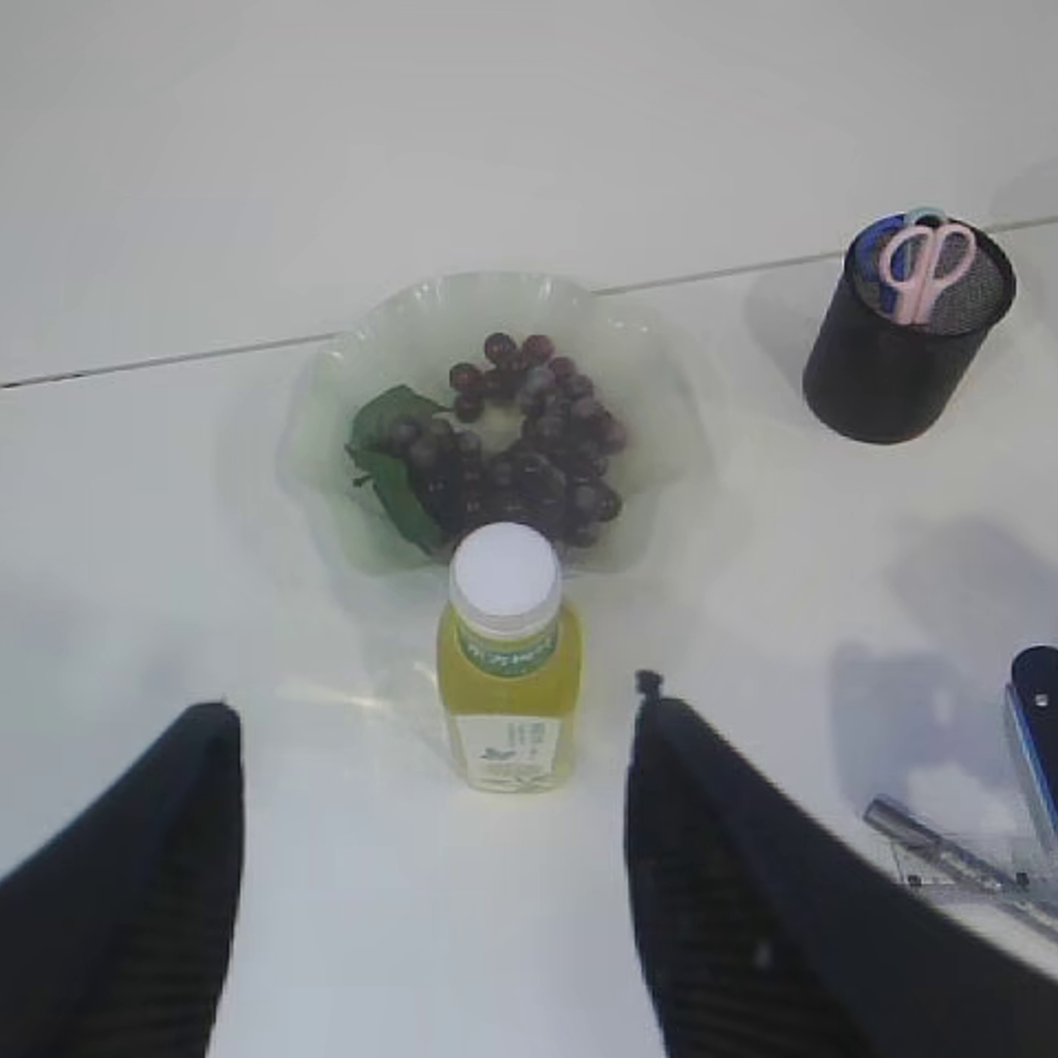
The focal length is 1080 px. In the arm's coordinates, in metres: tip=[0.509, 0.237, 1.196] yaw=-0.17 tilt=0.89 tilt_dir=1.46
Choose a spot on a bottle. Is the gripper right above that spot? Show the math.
Bottle: at (508, 664)
Where the gripper would land: (488, 1039)
Error right in the picture ≈ 0.012 m
Error up in the picture ≈ 0.119 m
Picture right, in the arm's axes = (cos(yaw), sin(yaw)) = (cos(-0.17), sin(-0.17)) = (0.986, -0.169)
Picture up, in the arm's axes = (-sin(yaw), cos(yaw)) = (0.169, 0.986)
Move = error right * picture right + error up * picture up = 0.012 * (0.986, -0.169) + 0.119 * (0.169, 0.986) = (0.032, 0.115) m
Goal = tip + move = (0.509, 0.237) + (0.032, 0.115) = (0.541, 0.352) m
Distance to move = sqrt(0.032^2 + 0.115^2) = 0.119 m
Lined up (within 0.02 m)? 0.119 >= 0.02, so no
